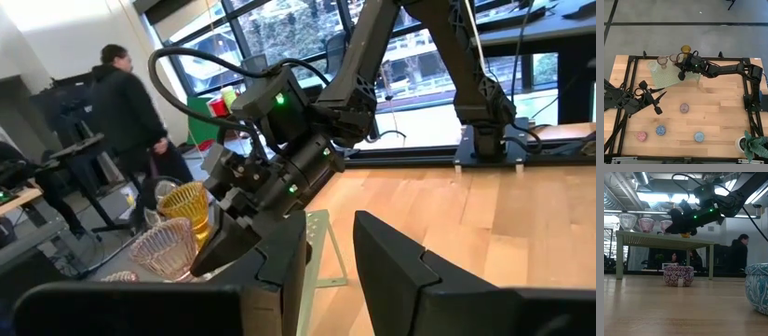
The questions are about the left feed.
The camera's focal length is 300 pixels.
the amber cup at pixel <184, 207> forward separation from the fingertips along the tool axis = 27.3 cm
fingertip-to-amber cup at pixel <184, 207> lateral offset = 17.0 cm to the left
